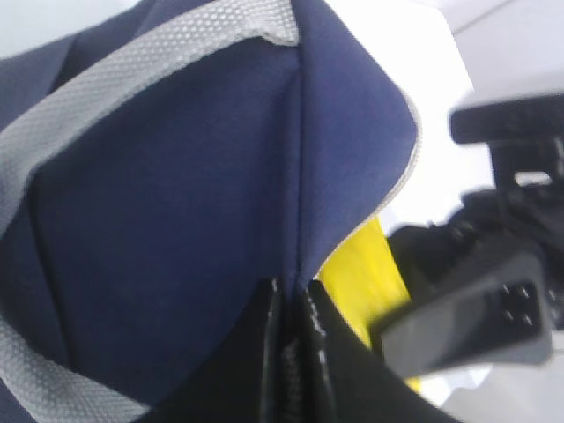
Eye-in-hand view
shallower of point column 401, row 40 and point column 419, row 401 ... Point column 419, row 401
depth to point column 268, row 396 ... 68 mm
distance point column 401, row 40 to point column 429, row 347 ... 659 mm
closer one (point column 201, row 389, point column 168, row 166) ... Point column 201, row 389
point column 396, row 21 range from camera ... 724 mm
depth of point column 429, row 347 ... 153 mm
